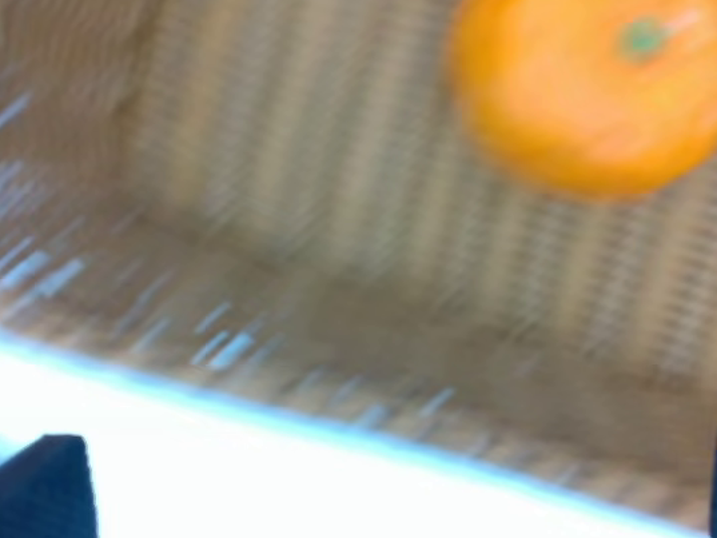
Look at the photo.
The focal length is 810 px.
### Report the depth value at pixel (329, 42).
I'd estimate 250 millimeters.

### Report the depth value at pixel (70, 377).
I'd estimate 182 millimeters.

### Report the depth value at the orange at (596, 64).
I'd estimate 205 millimeters.

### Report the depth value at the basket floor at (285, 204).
I'd estimate 257 millimeters.

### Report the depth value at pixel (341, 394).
I'd estimate 197 millimeters.

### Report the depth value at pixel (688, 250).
I'd estimate 268 millimeters.

